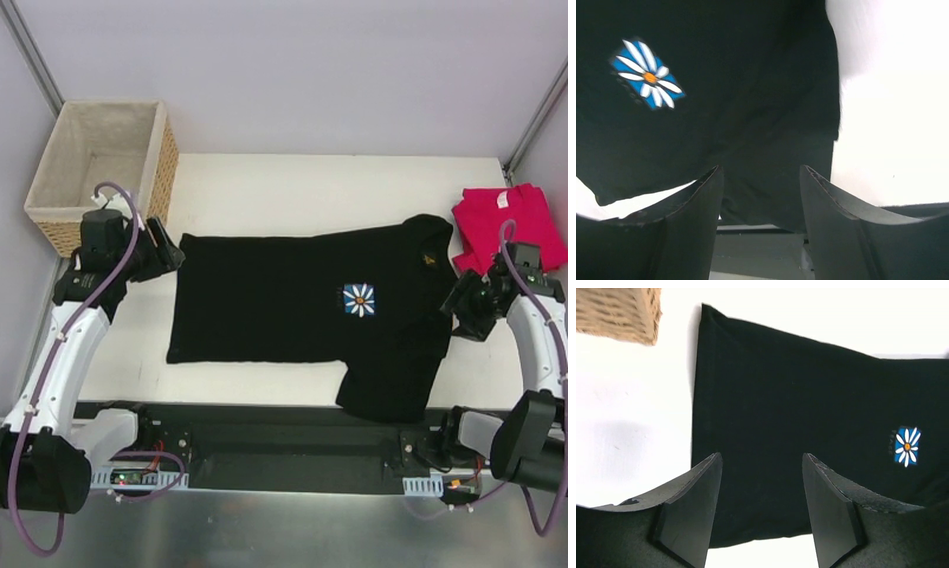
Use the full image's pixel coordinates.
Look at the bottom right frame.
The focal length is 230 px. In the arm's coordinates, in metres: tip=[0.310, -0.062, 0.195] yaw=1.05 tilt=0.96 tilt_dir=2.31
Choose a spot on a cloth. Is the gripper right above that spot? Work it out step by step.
Cloth: pixel (797, 404)
Where the gripper would land: (711, 444)
Offset right in the picture ≈ 0.138 m
Offset up in the picture ≈ 0.062 m
Picture right, in the arm's axes = (cos(yaw), sin(yaw)) = (cos(1.05), sin(1.05)) = (0.498, 0.867)
Picture up, in the arm's axes = (-sin(yaw), cos(yaw)) = (-0.867, 0.498)
Move = offset right × picture right + offset up × picture up = 0.138 × (0.498, 0.867) + 0.062 × (-0.867, 0.498) = (0.015, 0.151) m
Goal = tip + move = (0.310, -0.062) + (0.015, 0.151) = (0.325, 0.089) m
Distance to move = √(0.015² + 0.151²) = 0.152 m
Lined up (within 0.02 m)? 0.152 ≥ 0.02, so no
